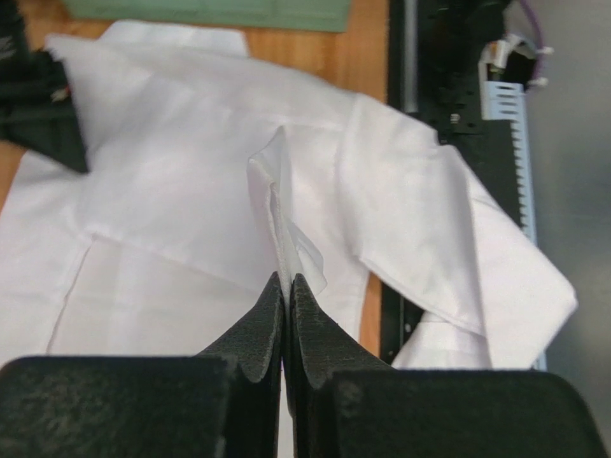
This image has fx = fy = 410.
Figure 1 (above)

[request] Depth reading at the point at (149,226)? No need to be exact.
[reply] 410 mm
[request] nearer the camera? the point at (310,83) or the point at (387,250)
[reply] The point at (387,250)
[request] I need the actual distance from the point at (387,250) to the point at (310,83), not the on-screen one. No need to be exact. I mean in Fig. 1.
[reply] 210 mm
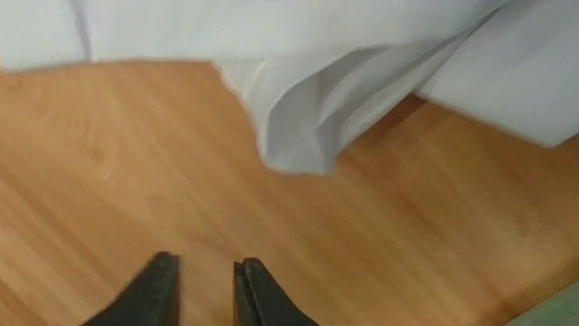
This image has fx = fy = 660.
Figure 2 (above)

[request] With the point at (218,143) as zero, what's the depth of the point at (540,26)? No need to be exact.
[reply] -69 mm
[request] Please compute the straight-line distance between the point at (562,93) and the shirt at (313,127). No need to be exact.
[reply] 75 mm
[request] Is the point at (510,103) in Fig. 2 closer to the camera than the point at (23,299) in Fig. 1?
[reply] Yes
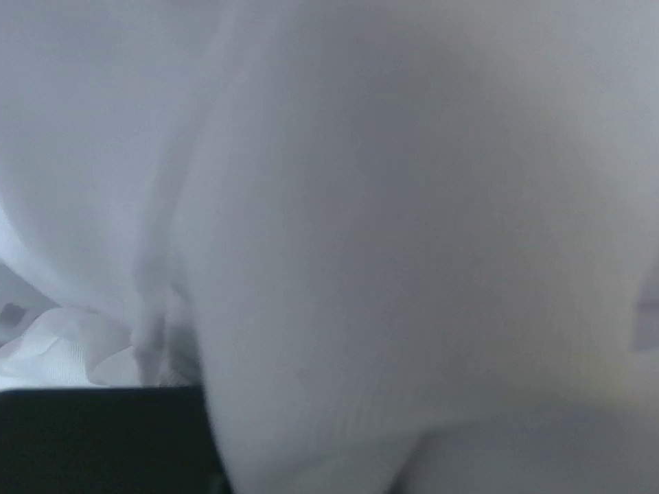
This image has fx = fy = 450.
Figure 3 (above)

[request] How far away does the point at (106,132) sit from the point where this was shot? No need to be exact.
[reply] 123 mm
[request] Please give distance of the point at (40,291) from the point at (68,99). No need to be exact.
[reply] 85 mm
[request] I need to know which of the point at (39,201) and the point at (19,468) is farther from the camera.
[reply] The point at (39,201)
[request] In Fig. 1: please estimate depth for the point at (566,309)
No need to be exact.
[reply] 362 mm
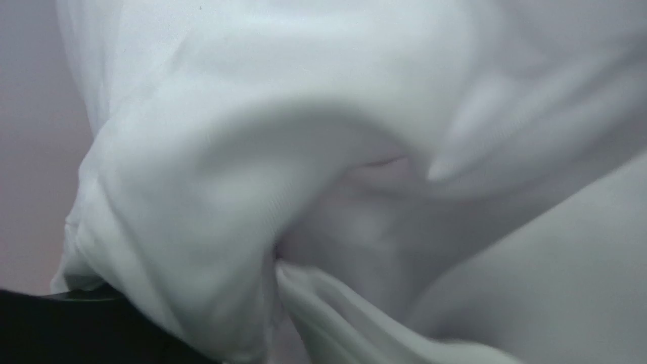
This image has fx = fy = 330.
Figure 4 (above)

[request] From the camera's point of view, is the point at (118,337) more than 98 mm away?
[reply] No
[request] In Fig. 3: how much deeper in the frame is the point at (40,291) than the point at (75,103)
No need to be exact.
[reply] 49 mm
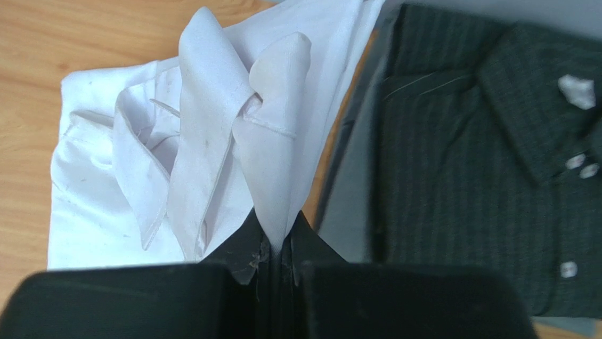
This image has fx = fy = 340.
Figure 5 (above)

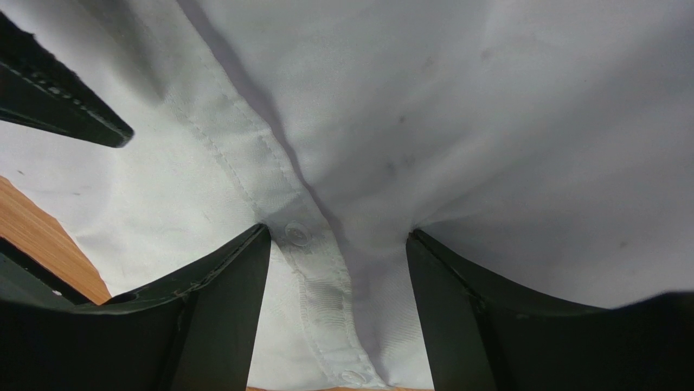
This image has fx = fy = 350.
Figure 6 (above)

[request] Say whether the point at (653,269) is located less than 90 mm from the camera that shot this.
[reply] No
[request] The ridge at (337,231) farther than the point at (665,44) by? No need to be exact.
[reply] 50 mm
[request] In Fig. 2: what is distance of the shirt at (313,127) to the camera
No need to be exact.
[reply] 197 mm
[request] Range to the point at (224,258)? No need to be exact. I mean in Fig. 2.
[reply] 283 mm
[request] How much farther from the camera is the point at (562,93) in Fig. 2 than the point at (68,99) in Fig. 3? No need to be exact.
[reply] 90 mm
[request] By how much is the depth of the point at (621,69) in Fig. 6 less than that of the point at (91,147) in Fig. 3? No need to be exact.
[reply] 33 mm
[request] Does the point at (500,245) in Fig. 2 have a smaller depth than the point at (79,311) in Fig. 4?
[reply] No
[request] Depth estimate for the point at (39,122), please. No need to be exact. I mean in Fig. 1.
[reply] 340 mm
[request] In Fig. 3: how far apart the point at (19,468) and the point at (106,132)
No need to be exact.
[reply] 112 mm
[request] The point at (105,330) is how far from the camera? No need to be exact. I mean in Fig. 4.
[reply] 64 mm
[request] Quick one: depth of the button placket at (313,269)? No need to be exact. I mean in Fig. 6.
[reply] 151 mm
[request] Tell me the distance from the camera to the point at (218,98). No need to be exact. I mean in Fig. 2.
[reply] 259 mm
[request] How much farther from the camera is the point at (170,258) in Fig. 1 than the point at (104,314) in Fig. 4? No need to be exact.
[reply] 338 mm
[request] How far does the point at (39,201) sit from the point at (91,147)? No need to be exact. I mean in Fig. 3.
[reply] 31 mm
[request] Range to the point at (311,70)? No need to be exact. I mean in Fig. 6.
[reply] 111 mm
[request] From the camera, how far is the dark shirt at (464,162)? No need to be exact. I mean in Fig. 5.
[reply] 270 mm
